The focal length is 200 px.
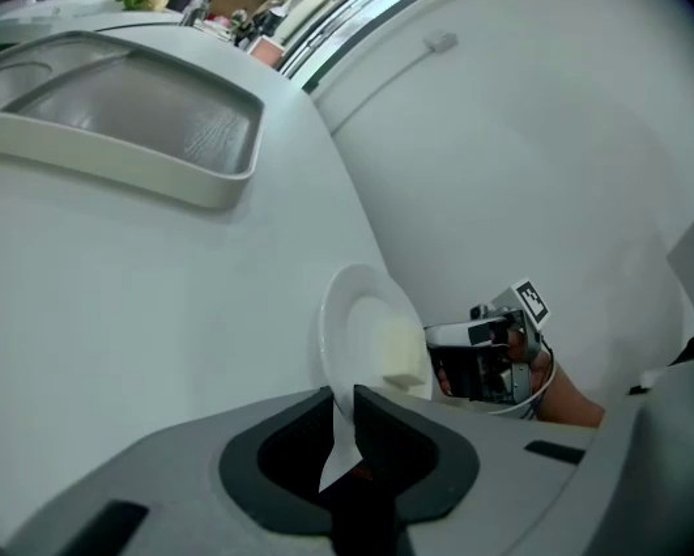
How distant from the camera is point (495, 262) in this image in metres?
0.353

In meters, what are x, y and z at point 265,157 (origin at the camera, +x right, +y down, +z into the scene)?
(-0.096, -0.147, 0.208)

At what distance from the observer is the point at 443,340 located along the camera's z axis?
0.193 meters

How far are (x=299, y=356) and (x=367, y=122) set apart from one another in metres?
0.746

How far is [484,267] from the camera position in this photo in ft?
1.204

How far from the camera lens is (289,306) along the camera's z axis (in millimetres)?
142

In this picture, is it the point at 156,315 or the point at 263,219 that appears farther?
the point at 263,219

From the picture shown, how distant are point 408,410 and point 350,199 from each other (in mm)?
346

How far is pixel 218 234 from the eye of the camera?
4.77 inches

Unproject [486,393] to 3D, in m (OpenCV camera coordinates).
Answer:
(0.172, 0.137, 0.192)

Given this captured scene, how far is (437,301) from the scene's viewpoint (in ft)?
1.379

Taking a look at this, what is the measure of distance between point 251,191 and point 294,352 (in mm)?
145

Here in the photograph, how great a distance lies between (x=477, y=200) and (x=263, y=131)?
0.432 m

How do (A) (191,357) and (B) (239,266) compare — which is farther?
(B) (239,266)

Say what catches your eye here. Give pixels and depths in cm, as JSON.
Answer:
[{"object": "food", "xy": [400, 348], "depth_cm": 15.8}]

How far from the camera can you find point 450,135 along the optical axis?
1.373ft

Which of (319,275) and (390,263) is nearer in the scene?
(319,275)

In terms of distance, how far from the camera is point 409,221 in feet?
1.563
